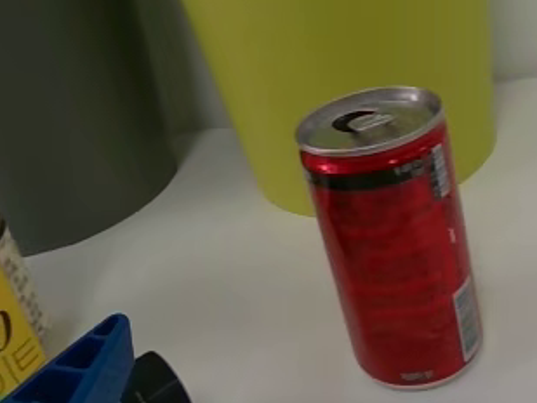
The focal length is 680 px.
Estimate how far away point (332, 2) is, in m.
0.33
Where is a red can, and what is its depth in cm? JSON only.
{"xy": [383, 188], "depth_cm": 22.0}
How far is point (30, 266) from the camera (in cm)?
41.4
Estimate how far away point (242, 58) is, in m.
0.36
